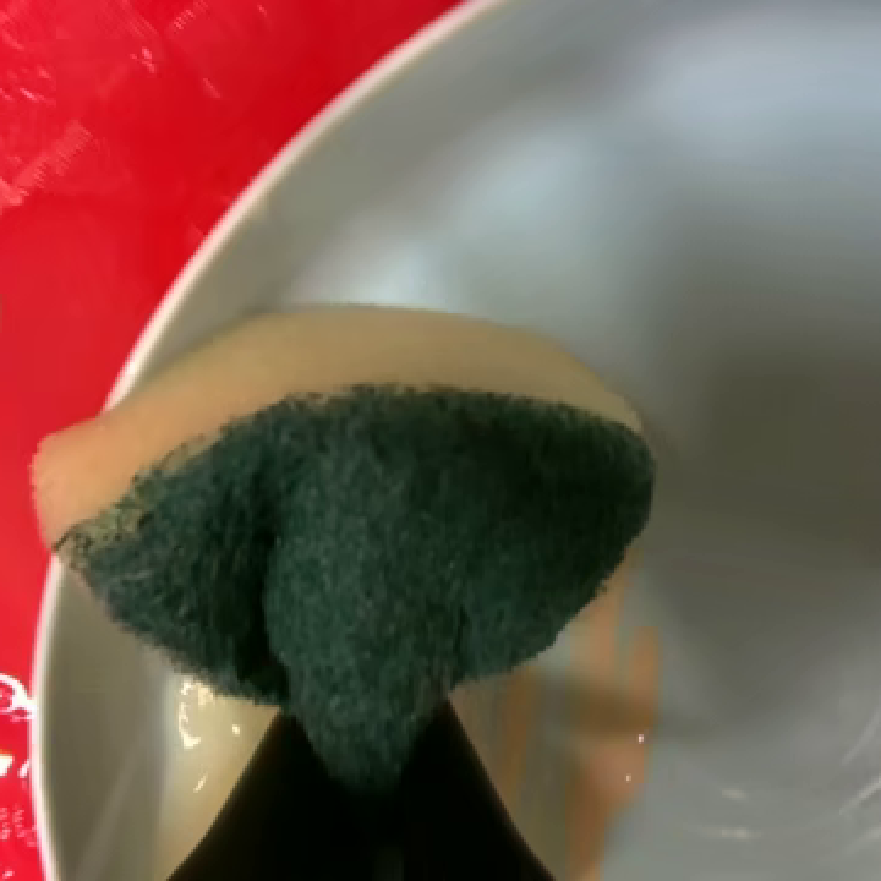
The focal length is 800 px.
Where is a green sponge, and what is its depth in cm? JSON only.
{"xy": [356, 551], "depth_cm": 7.3}
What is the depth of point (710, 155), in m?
0.091
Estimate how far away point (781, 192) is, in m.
0.092
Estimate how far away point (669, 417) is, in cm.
9.9
